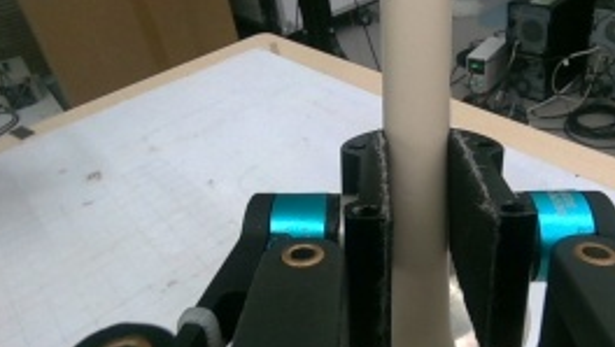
the spot at pixel (301, 289) or the handle at (415, 52) nearer to camera

The spot at pixel (301, 289) is closer.

the spot at pixel (101, 199) or the spot at pixel (136, 310) nearer to camera

The spot at pixel (136, 310) is closer.

the spot at pixel (22, 189) or the spot at pixel (611, 8) nearer to camera

The spot at pixel (22, 189) is closer.

the spot at pixel (481, 12) or the spot at pixel (529, 217) nearer to camera

The spot at pixel (529, 217) is closer.

